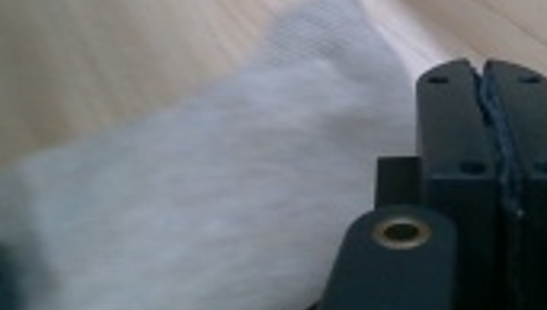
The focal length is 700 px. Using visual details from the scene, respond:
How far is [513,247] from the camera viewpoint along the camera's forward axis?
7.2 centimetres

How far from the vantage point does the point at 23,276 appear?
0.403ft

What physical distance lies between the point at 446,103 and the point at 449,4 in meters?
0.100

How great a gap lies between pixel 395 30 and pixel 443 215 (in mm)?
108

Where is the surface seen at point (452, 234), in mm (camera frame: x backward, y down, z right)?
(-67, 8, 18)

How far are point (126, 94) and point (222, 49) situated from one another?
0.081 feet

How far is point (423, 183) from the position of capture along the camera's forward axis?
0.074m

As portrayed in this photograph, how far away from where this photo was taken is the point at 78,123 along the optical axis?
170mm

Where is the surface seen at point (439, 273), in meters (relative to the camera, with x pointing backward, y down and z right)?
(-0.062, 0.011, 0.015)

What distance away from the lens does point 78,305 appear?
0.117 m

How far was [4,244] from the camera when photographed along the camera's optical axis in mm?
123

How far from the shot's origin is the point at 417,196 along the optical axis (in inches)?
3.09

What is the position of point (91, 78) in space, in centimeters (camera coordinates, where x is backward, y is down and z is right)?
(-17.7, -1.9, -4.2)

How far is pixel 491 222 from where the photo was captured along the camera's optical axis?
72mm

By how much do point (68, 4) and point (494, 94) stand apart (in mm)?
134

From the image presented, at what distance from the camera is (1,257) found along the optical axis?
4.83 inches
